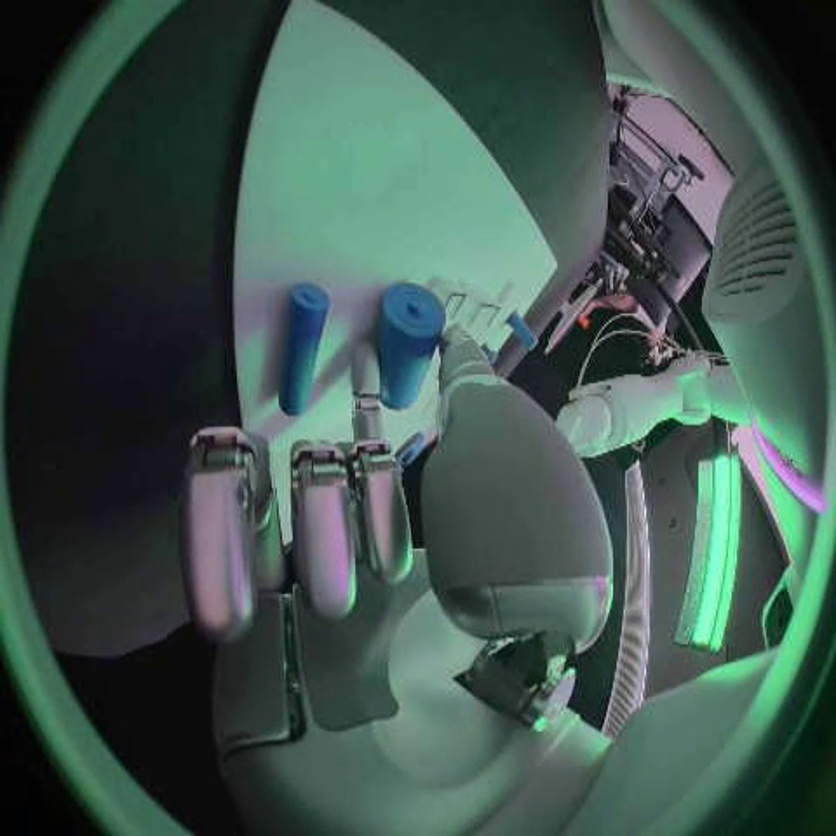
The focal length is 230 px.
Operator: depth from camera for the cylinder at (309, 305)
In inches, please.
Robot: Approx. 2.9 in.
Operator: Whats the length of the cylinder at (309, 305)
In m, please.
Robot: Approx. 0.047 m.
